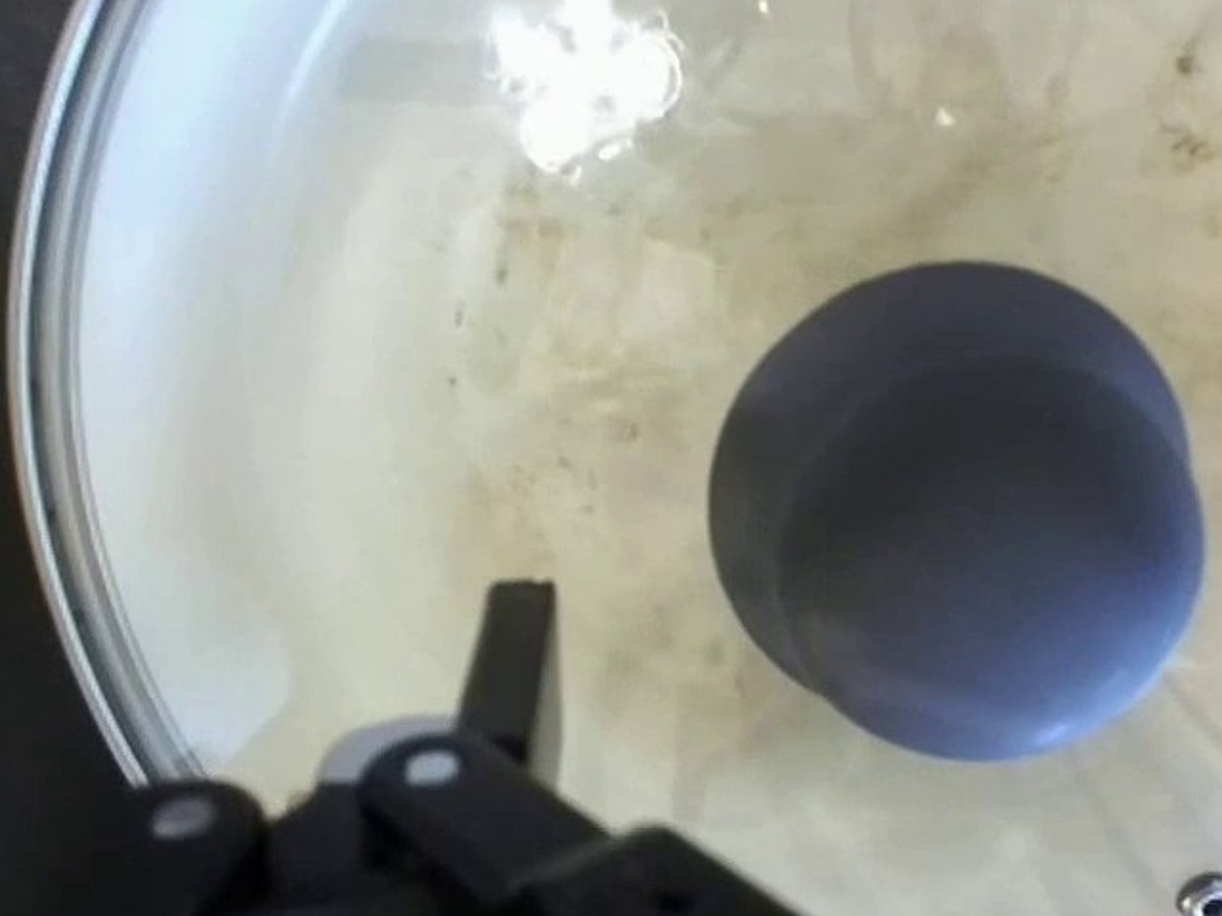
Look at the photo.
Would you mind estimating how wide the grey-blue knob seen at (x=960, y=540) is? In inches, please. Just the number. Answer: 2.4
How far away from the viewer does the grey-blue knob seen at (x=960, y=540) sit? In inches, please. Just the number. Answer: 6.6
